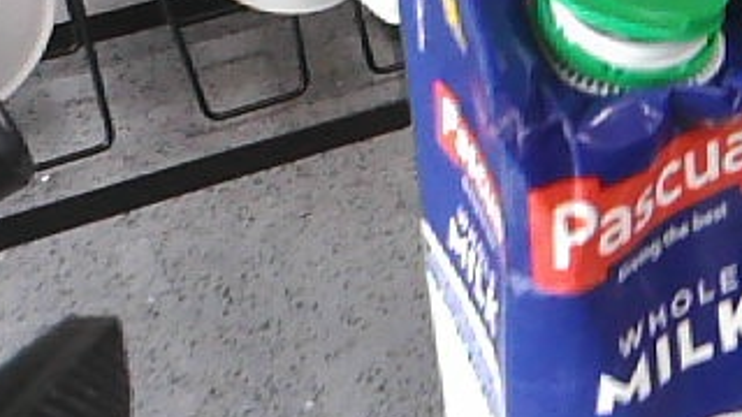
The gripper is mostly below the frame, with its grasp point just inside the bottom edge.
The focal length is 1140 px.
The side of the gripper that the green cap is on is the right.
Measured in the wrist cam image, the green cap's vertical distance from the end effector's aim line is 0.9 inches up.
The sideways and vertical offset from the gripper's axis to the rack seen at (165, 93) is 5.7 inches left and 4.0 inches down.
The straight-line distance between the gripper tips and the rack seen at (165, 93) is 15.9 inches.
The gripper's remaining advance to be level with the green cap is 2.7 inches.
